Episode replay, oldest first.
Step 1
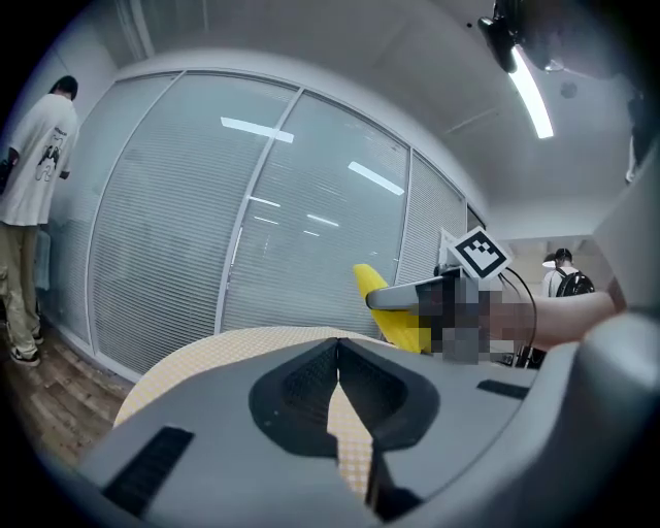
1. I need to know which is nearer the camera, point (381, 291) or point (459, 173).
point (381, 291)
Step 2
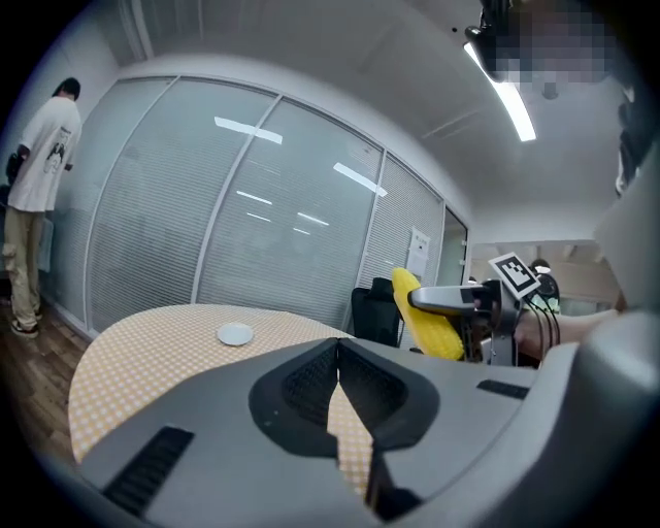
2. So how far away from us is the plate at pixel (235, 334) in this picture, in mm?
463 millimetres
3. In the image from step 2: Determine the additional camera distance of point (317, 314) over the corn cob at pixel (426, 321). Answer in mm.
932 millimetres
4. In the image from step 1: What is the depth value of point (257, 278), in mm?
771 millimetres
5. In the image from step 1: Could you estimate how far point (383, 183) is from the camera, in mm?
1068 millimetres
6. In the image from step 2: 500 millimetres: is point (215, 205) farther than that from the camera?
yep
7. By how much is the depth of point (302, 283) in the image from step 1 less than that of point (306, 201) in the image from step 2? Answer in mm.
176 millimetres
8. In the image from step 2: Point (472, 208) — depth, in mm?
2196 millimetres
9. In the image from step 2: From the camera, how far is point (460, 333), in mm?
162 millimetres
